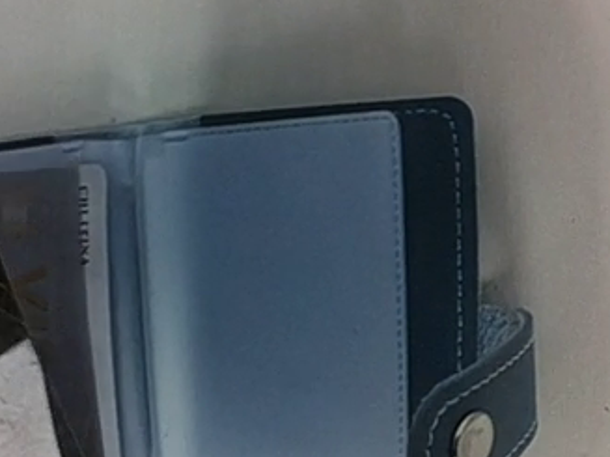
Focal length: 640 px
The camera is separated from the surface at 183,381 by 13 cm.
Taking depth into account, the surface at 189,75 and the surface at 183,381 are 7 cm apart.
Straight-line distance, the surface at 500,8 to the surface at 180,69: 7 cm.
The real-world distance between the surface at 444,429 and the surface at 387,418 is approximately 1 cm.
In this photo, of the surface at 189,75 and the surface at 444,429, the more distant one is the surface at 189,75.
When the surface at 180,69 and the surface at 530,316 are compared by distance to the camera, the closer is the surface at 530,316.
The surface at 500,8 appears at a camera distance of 13 cm.
The surface at 387,418 appears at a camera distance of 12 cm.
